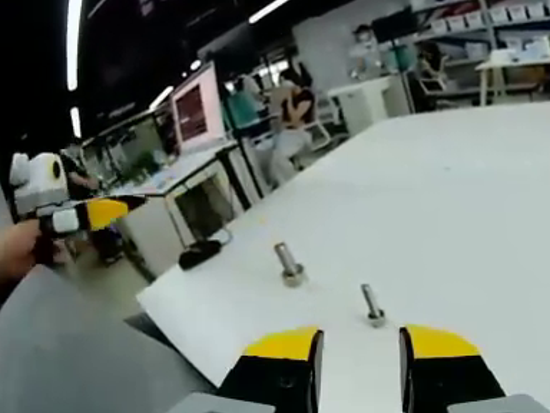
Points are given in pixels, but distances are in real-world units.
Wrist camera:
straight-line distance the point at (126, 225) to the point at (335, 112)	2.98 meters.
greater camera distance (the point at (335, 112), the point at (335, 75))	The point at (335, 75).
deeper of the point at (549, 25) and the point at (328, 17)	The point at (328, 17).
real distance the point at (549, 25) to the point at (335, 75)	4.41 meters.
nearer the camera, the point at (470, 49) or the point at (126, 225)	The point at (126, 225).
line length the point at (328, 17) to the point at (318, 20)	0.26 meters.
